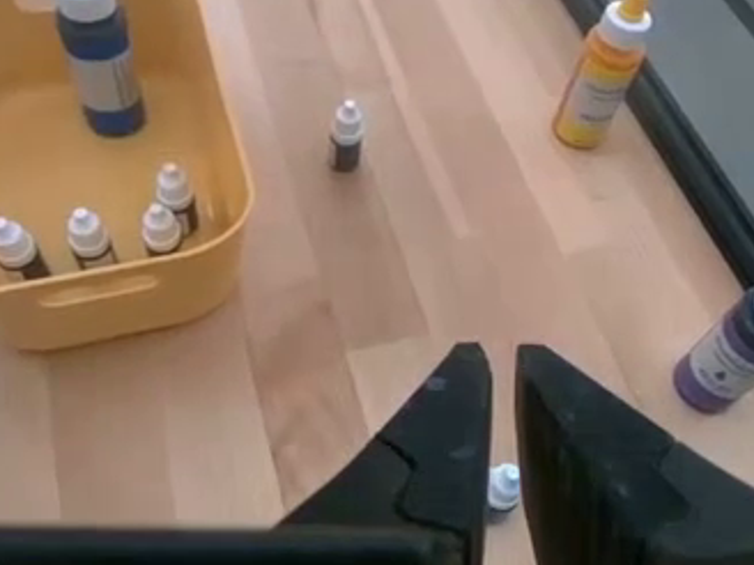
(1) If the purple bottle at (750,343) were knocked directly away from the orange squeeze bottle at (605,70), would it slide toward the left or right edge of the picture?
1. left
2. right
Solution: 2
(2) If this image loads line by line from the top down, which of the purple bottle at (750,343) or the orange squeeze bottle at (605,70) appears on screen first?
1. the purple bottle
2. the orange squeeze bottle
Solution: 2
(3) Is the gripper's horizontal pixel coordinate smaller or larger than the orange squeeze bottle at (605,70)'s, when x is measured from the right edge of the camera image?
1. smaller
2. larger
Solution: 2
